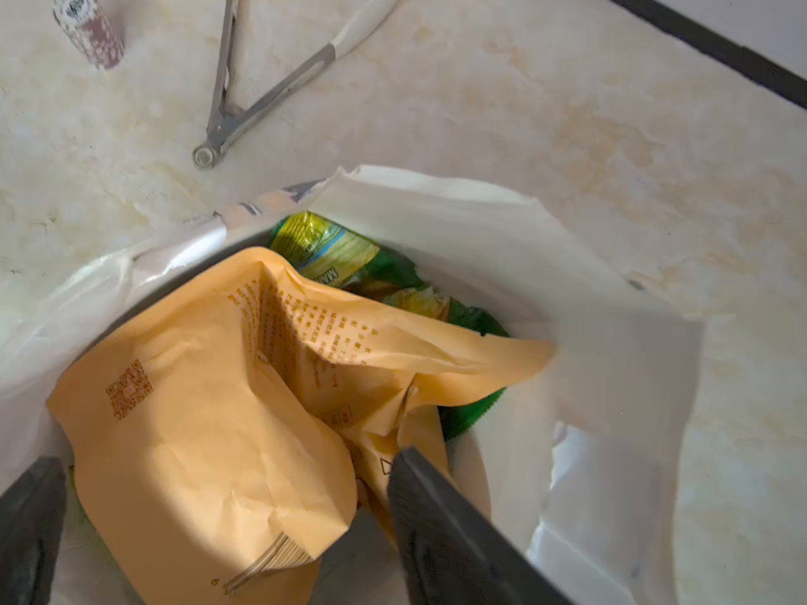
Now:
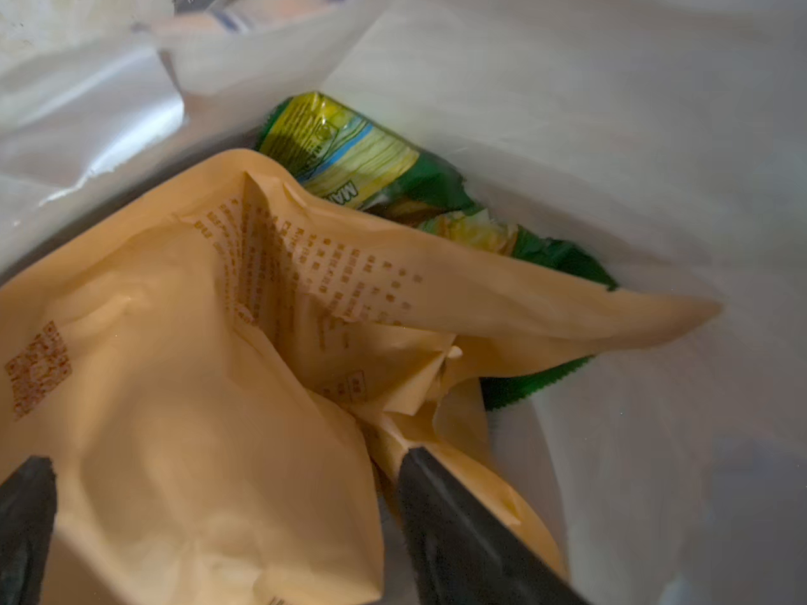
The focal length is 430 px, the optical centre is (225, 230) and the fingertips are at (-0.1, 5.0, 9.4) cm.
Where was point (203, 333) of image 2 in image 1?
[235, 365]
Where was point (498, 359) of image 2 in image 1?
[441, 392]
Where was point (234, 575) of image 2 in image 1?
[256, 511]
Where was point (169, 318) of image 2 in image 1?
[213, 356]
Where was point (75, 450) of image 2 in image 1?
[155, 437]
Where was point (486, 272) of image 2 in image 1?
[417, 328]
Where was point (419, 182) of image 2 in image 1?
[380, 267]
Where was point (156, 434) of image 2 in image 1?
[206, 426]
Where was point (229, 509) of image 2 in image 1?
[253, 470]
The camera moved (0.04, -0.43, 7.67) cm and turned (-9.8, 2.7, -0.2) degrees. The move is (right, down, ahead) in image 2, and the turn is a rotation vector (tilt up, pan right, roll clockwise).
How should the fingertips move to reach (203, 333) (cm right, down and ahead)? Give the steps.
In image 1: (235, 365)
Lens distortion: small, but non-square pixels can throw off triangulation
Depth ~ 11.5 cm
Right of the camera ~ -0.6 cm
Down from the camera ~ 2.6 cm
Offset = (right, down, depth) - fingertips = (-0.6, 2.6, 11.5) - (-0.1, 5.0, 9.4) = (-0.5, -2.4, 2.1) cm
If I closed now, would that point be between the fingertips? no
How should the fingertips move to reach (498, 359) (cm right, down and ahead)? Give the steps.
In image 1: (441, 392)
Lens distortion: small
Corrected for the turn = (441, 392) rotated by (9.8, -2.7, 0.2) degrees = (406, 311)
Shift in x = 406 - 498 = -92 px
Pixels from centre = 406 - 225 = 181 px
Depth = (focal length * move right - pixels from centre * move ahead) / shift = (430 * 0.04 - 181 * 7.67) / (-92) = (17.2 - 1388.27) / (-92) = -1371.07 / (-92) = 14.9 cm
Right of the camera ~ 9.5 cm
Down from the camera ~ 4.2 cm
Offset = (right, down, depth) - fingertips = (9.5, 4.2, 14.9) - (-0.1, 5.0, 9.4) = (9.6, -0.8, 5.5) cm
If I closed now, would that point be between the fingertips? no
